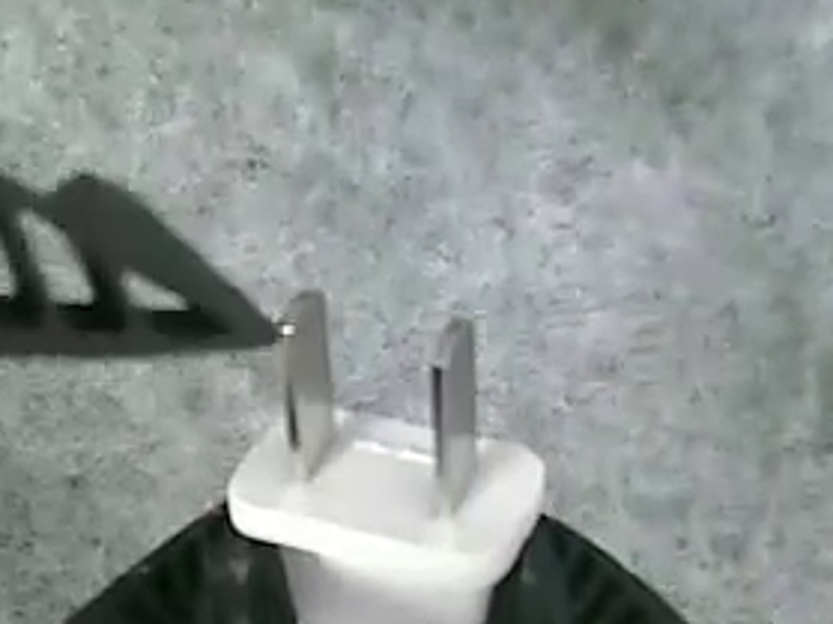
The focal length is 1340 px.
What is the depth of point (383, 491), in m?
0.11
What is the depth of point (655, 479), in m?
0.21
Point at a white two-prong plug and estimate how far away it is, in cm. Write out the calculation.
Location: (383, 518)
Edges: (228, 492), (501, 579)
Size in the image = √((501 - 228)² + (579 - 492)²) = 287 px
Physical size ≈ 2.3 cm
Depth = focal length × physical size / size in the image = 1340 × 2.3 / 287 = 10.7 cm
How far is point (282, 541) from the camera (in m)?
0.11
